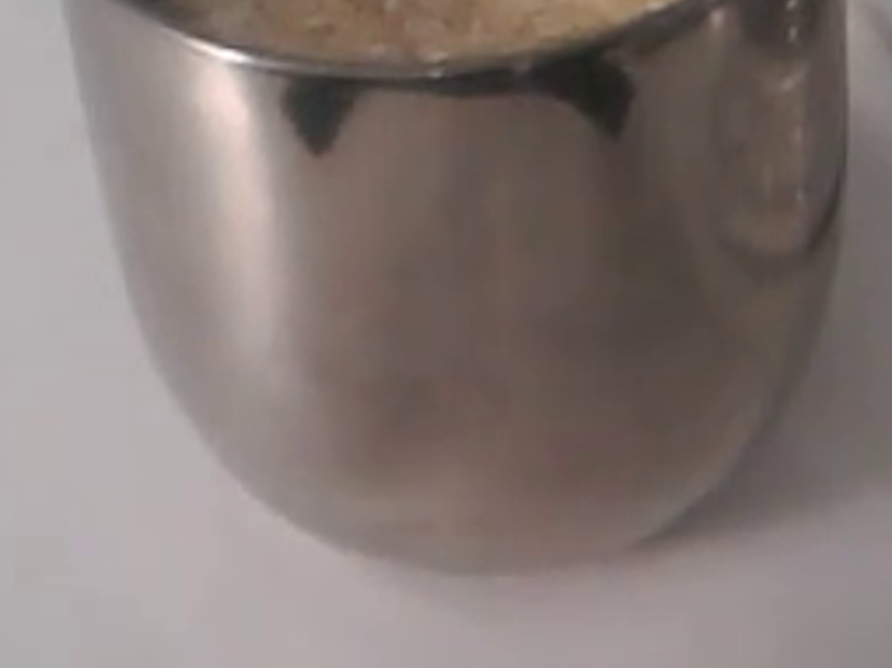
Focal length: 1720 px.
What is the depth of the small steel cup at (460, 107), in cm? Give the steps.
Actual span ≈ 7.0 cm
Edges: (96, 145), (844, 67)
Apparent span = sqrt((844 - 96)^2 + (145 - 67)^2) = 752 px
Distance = focal length * actual span / apparent span = 1720 * 7.0 / 752 = 16.0 cm
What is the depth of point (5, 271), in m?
0.224
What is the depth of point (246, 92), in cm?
13.7
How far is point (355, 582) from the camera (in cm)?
18.6
